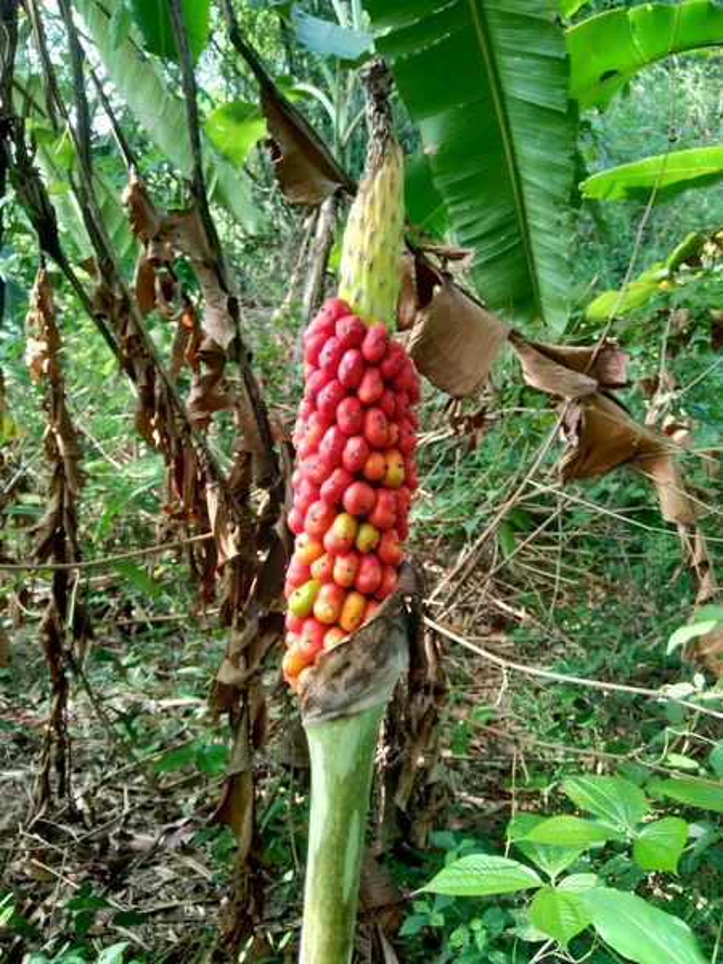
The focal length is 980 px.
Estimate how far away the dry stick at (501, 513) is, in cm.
86.3
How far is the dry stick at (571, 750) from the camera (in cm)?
67.8
